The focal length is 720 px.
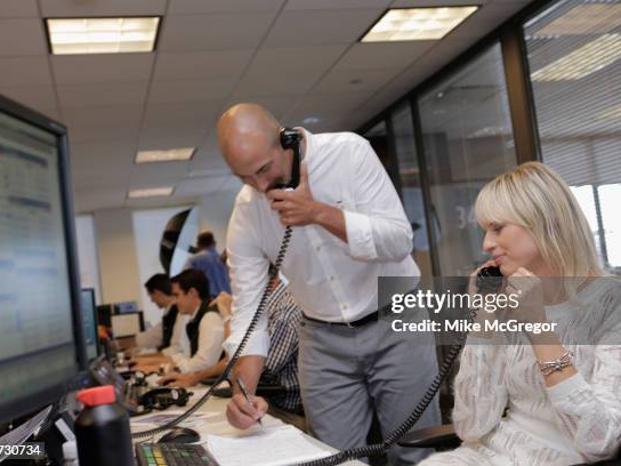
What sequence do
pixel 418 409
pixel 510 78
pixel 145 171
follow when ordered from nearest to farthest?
pixel 418 409 → pixel 510 78 → pixel 145 171

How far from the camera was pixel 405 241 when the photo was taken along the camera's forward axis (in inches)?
78.1

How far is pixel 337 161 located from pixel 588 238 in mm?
812

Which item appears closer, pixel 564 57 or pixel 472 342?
pixel 472 342

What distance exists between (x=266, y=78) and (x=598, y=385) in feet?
15.0

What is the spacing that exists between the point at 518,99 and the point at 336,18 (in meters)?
1.47

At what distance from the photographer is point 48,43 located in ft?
14.1

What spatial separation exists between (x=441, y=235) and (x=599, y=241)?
2.42m

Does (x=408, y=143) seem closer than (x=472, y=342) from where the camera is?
No

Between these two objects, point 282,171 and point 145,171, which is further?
point 145,171

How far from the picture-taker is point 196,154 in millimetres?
8305

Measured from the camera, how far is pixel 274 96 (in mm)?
6154

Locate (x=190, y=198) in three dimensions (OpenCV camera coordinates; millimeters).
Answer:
(-2027, -586, 12146)

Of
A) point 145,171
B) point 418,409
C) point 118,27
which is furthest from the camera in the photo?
point 145,171

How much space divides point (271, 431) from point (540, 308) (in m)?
0.67

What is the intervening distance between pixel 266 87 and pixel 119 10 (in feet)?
6.49

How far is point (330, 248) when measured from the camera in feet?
6.91

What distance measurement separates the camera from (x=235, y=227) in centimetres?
219

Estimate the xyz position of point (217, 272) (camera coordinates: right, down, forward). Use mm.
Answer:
(-839, 355, 6505)

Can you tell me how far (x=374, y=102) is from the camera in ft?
22.9

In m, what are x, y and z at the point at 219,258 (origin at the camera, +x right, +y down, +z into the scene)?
(-0.84, 0.24, 6.65)

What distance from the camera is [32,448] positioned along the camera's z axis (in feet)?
4.19

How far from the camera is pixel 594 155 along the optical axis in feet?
14.3
